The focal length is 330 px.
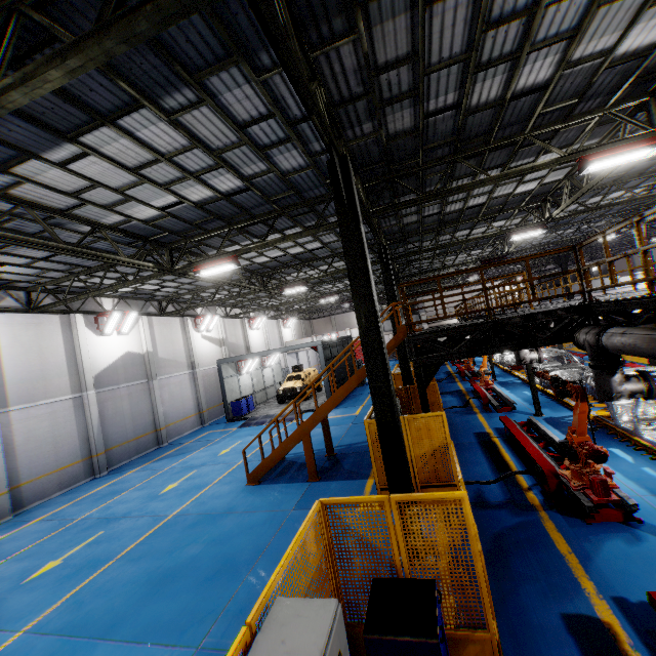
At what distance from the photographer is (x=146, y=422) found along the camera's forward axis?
19.0m

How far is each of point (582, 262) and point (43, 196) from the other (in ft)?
41.9

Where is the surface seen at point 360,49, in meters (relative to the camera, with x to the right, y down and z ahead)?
(0.55, -4.72, 5.57)

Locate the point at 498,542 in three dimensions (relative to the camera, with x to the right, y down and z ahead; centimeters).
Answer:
(329, 414, 633)

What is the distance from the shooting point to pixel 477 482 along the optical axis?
8641mm

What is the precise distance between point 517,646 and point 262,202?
37.1 feet

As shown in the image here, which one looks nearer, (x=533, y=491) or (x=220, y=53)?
(x=220, y=53)

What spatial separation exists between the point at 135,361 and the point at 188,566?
14.7 metres

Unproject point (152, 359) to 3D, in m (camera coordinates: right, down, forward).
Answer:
(-10.75, 1.91, 20.06)

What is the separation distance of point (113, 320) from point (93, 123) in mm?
13802

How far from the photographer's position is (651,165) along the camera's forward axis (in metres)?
13.8

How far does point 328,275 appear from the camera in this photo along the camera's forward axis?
18.6m

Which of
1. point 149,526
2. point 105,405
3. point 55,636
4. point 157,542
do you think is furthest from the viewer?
point 105,405

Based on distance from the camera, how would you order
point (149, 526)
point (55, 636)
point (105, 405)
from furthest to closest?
point (105, 405), point (149, 526), point (55, 636)

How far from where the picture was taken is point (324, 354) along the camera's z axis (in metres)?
21.7

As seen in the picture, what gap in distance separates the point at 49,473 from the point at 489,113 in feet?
67.0

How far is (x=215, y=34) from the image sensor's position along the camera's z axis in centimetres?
484

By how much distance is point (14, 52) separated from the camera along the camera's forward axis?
15.0 feet

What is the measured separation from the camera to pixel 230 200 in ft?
32.5

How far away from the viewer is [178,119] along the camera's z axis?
6.37m

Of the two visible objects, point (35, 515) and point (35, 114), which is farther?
point (35, 515)

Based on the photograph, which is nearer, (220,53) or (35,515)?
(220,53)

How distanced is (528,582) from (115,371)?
1945 centimetres
